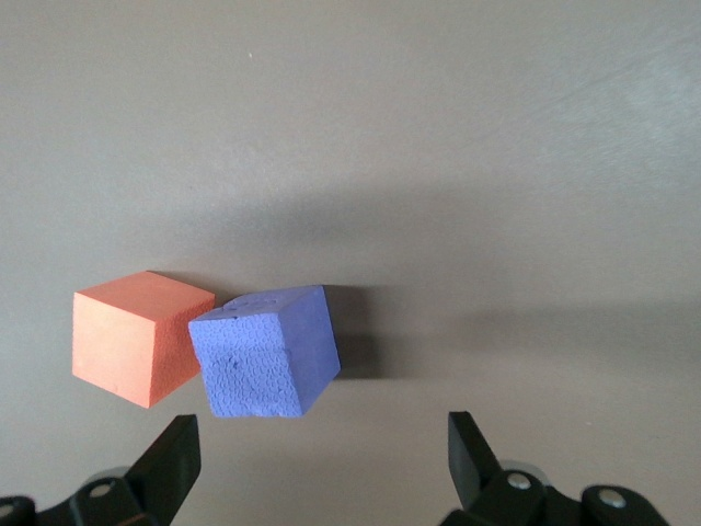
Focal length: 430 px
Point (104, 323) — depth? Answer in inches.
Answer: 10 inches
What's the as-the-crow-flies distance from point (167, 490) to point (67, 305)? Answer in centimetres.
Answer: 29 centimetres
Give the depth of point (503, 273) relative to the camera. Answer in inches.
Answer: 9 inches
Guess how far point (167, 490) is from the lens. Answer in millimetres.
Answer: 123 millimetres
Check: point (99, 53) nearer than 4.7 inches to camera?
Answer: No
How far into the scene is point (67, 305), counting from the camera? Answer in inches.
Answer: 14 inches
